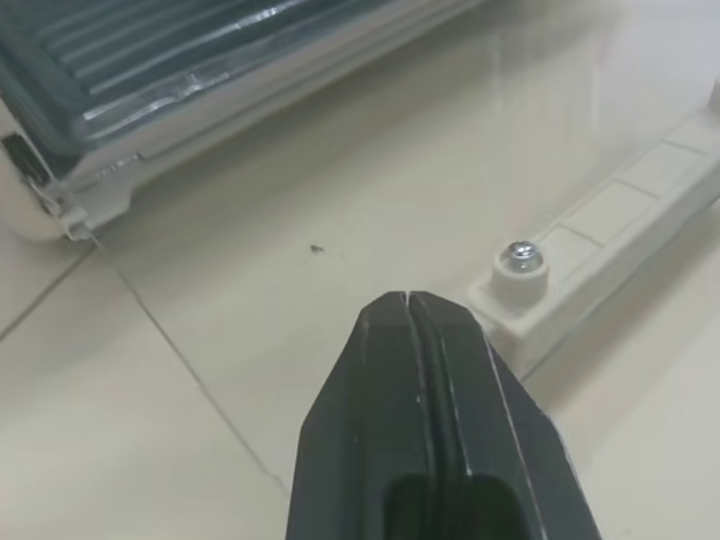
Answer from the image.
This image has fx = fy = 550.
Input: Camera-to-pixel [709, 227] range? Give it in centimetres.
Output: The estimated depth of pixel [709, 227] from the camera is 16.2 cm.
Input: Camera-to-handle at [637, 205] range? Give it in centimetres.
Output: The estimated depth of the handle at [637, 205] from the camera is 14.2 cm.
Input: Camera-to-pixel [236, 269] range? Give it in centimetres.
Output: The estimated depth of pixel [236, 269] from the camera is 17.5 cm.
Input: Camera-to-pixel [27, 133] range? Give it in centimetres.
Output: The estimated depth of pixel [27, 133] from the camera is 17.1 cm.
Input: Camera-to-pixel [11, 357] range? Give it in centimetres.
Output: The estimated depth of pixel [11, 357] from the camera is 16.4 cm.
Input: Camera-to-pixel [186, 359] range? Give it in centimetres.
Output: The estimated depth of pixel [186, 359] from the camera is 15.4 cm.
